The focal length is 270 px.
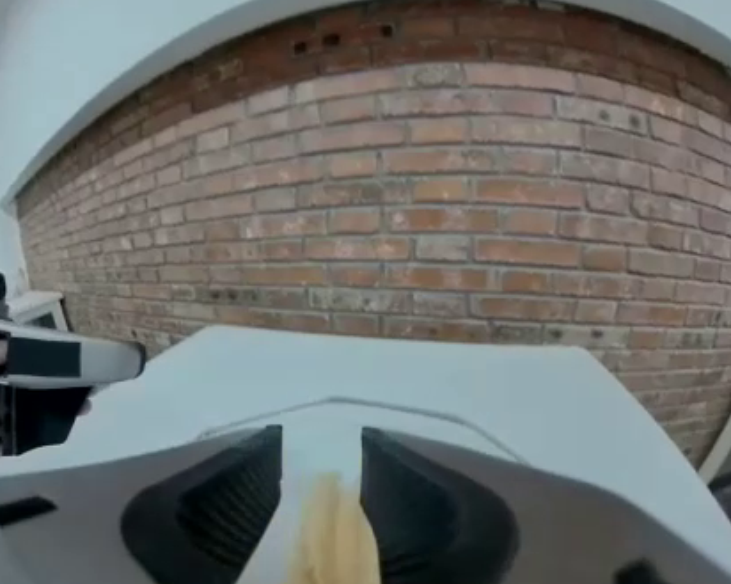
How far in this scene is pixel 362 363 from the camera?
0.450 m

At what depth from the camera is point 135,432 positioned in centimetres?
24.5

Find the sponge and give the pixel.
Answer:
[332,554]

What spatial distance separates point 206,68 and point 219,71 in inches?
2.01

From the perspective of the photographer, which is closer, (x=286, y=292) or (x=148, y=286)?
(x=286, y=292)

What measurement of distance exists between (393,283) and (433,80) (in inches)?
17.23

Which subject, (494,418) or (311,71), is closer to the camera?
(494,418)

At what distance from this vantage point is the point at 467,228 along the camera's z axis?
0.545m

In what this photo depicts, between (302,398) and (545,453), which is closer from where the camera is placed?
(545,453)

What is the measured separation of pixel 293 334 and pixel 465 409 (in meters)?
0.363

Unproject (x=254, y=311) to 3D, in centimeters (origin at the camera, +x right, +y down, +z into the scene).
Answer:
(-30.2, 5.3, 69.0)

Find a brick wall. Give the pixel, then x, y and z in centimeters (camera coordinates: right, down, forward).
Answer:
(495, 181), at (26.7, -22.0, 51.1)

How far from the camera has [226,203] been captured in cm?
62.2

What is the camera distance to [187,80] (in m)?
0.539

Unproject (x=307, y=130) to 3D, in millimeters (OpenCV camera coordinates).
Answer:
(-119, -364, 542)

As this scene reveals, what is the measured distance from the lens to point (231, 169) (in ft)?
1.949

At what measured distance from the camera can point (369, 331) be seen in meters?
0.643

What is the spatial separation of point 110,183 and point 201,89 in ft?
1.729

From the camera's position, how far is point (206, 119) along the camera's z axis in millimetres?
566
